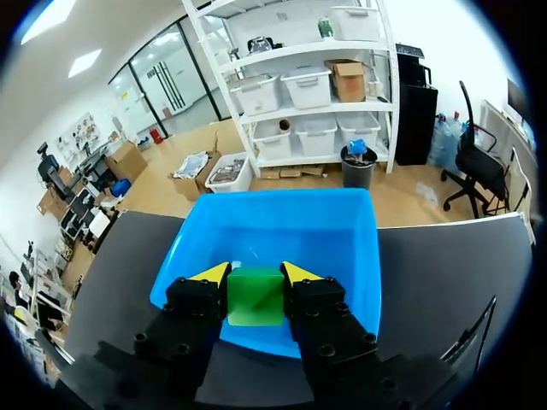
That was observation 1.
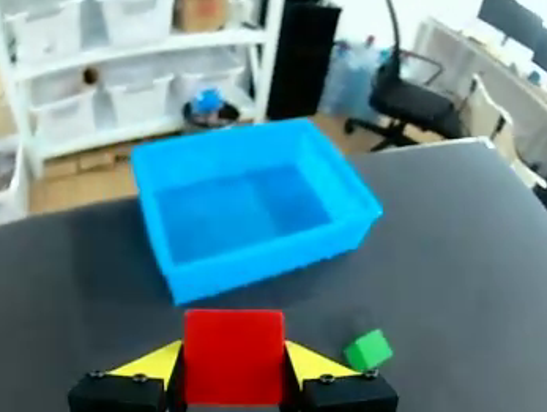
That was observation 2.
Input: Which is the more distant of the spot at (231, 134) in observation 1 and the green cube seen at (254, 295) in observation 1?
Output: spot at (231, 134) in observation 1
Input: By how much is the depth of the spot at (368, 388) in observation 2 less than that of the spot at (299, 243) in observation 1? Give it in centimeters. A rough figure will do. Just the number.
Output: 15
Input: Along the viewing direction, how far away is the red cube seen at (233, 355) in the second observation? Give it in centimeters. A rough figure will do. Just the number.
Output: 10
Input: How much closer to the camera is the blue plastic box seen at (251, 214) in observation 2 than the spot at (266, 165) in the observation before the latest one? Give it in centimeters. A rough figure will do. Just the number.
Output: 109
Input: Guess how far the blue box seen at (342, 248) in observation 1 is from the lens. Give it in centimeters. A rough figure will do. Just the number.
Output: 21
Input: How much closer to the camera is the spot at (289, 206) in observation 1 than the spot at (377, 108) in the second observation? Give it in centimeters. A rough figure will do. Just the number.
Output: 119
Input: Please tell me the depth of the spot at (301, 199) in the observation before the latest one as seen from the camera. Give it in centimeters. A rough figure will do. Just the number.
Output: 20
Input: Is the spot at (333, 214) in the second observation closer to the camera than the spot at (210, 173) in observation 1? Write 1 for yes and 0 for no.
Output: 1
